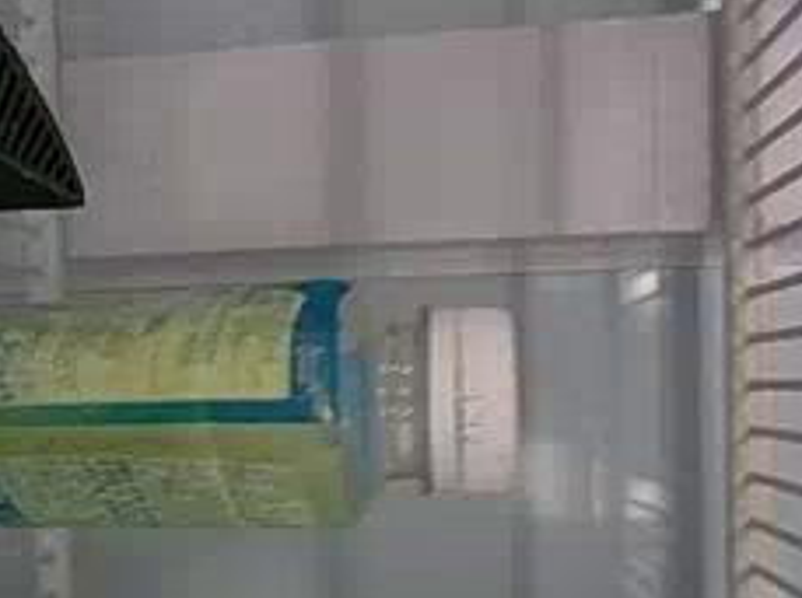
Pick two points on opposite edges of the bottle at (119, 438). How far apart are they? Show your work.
Actual size ≈ 5.1 cm
Endpoints: (119, 295), (119, 526)
Apparent size = 526 − 295 = 231 px
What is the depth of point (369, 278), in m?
0.321
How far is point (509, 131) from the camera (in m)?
0.301
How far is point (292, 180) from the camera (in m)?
0.312
